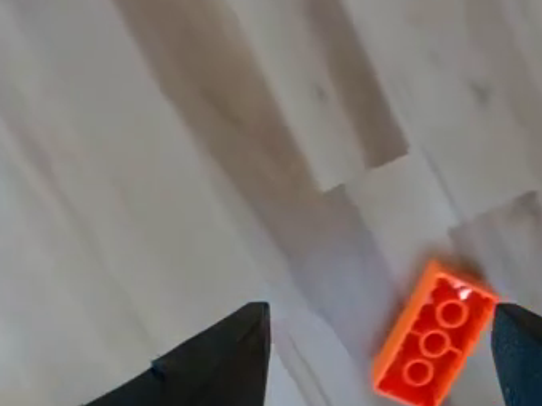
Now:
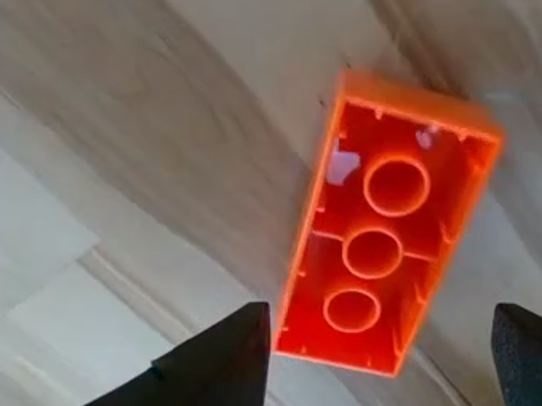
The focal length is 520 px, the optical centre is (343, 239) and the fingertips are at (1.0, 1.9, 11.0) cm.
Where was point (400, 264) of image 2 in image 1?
[446, 352]
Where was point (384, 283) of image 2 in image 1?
[436, 361]
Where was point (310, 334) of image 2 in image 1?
[396, 383]
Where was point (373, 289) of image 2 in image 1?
[431, 362]
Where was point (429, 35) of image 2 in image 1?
[471, 251]
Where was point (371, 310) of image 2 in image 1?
[428, 374]
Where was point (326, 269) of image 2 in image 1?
[408, 349]
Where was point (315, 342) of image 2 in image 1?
[397, 388]
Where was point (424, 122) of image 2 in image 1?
[465, 286]
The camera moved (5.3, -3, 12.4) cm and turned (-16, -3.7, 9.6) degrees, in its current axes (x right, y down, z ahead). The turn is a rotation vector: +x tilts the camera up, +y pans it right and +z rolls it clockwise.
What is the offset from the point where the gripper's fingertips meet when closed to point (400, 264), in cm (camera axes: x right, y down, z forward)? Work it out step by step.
Match in image 1: (446, 352)
Lens distortion: small
With the camera's turn undone = (446, 352) rotated by (16, 3.7, -9.6) degrees = (485, 185)
Parallax in x = 485 - 400 = 85 px
Pixels from centre = 485 - 343 = 142 px
Depth = (focal length * move right - pixels from centre * move ahead) / parallax = (520 * 5.3 - 142 * 12.4) / 85 = (2756 - 1760.8) / 85 = 995.2 / 85 = 11.7 cm
Right of the camera = (x - centre x) * depth / focal length = (400 - 343) * 11.7 / 520 = 1.3 cm
Down from the camera = (y - centre y) * depth / focal length = (264 - 239) * 11.7 / 520 = 0.6 cm
From the fingertips = (right, down, depth) - fingertips = (1.3, 0.6, 11.7) - (1.0, 1.9, 11.0) = (0.3, -1.3, 0.7) cm
Between the fingers? maybe
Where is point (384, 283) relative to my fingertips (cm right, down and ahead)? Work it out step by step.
Match in image 1: (436, 361)
Lens distortion: small
With the camera's turn undone = (436, 361) rotated by (16, 3.7, -9.6) degrees = (476, 195)
Parallax in x = 476 - 384 = 92 px
Pixels from centre = 476 - 343 = 133 px
Depth = (focal length * move right - pixels from centre * move ahead) / parallax = (520 * 5.3 - 133 * 12.4) / 92 = (2756 - 1649.2) / 92 = 1106.8 / 92 = 12.0 cm
Right of the camera = (x - centre x) * depth / focal length = (384 - 343) * 12.0 / 520 = 0.9 cm
Down from the camera = (y - centre y) * depth / focal length = (283 - 239) * 12.0 / 520 = 1.0 cm
From the fingertips = (right, down, depth) - fingertips = (0.9, 1.0, 12.0) - (1.0, 1.9, 11.0) = (-0.1, -0.9, 1.0) cm
Between the fingers? maybe
